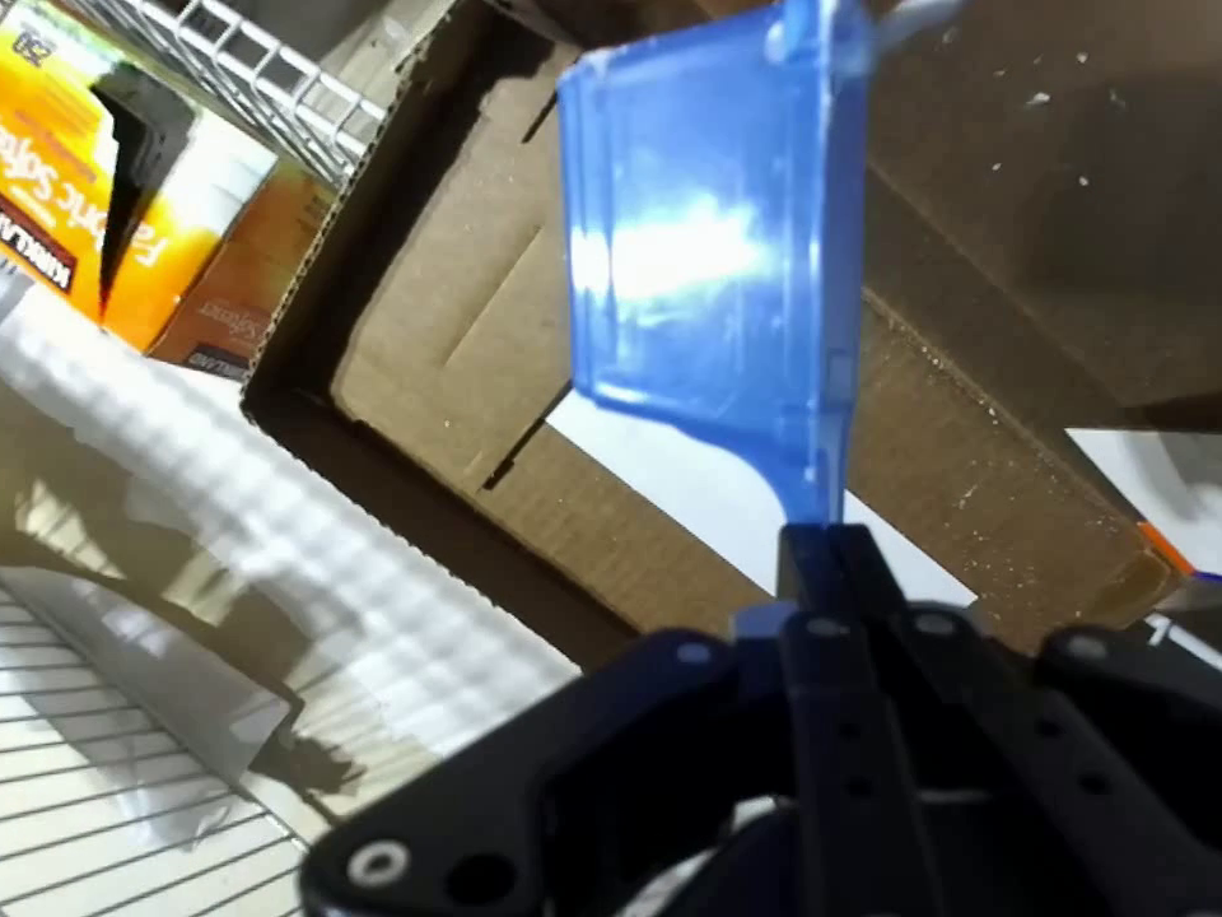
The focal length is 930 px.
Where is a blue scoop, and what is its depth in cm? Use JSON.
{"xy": [716, 110], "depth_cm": 15.2}
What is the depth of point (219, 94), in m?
0.505
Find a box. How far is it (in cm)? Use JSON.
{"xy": [116, 186], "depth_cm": 47.5}
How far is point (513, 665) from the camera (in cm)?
71.8
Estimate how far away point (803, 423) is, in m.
0.157
